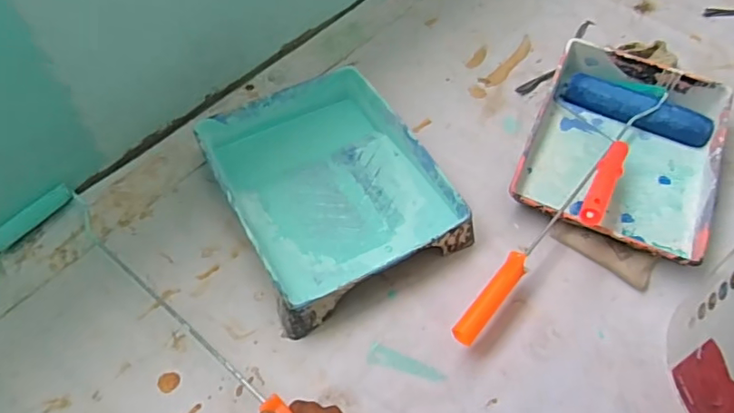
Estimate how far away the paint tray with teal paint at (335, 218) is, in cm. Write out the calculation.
Edges: (208, 117), (307, 335)
True size ≈ 35.2 cm
Apparent size = √((307 - 208)² + (335 - 117)²) = 239 px
Focal length ≈ 540 px
Distance = focal length × true size / apparent size = 540 × 35.2 / 239 = 79.5 cm
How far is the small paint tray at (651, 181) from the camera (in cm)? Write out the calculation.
Edges: (533, 123), (718, 185)
True size ≈ 31.6 cm
Apparent size = √((718 - 533)² + (185 - 123)²) = 195 px
Distance = focal length × true size / apparent size = 540 × 31.6 / 195 = 87.5 cm
